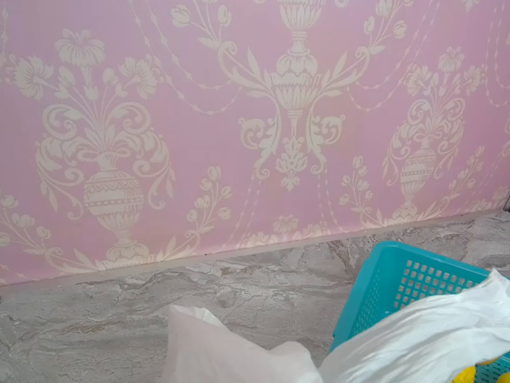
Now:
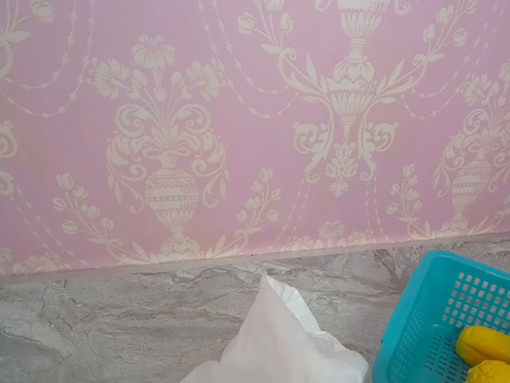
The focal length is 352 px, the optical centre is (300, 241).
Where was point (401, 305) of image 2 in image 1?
[352, 298]
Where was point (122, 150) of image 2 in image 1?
[53, 154]
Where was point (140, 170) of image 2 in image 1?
[76, 174]
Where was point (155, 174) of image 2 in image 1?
[94, 177]
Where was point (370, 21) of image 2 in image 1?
[310, 13]
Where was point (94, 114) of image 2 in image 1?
[18, 116]
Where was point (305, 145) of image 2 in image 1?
[253, 141]
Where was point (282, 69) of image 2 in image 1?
[223, 63]
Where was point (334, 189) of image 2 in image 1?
[285, 183]
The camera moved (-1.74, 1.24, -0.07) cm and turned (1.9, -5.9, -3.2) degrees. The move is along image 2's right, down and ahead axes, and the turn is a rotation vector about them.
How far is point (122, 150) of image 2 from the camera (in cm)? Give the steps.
In image 1: (53, 154)
Lens distortion: small, but non-square pixels can throw off triangulation
Estimated depth ≈ 52.0 cm
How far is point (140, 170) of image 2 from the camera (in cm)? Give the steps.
In image 1: (76, 174)
Lens distortion: small, but non-square pixels can throw off triangulation
Estimated depth ≈ 54.3 cm
